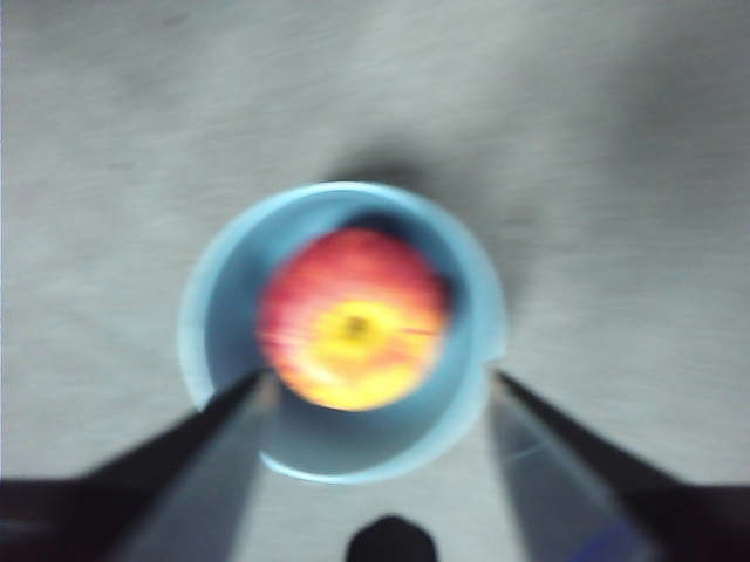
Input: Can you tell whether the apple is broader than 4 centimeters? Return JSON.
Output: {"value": true}
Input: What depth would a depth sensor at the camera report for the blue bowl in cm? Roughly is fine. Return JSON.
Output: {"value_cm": 23}
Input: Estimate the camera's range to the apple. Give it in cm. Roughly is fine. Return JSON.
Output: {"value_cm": 20}
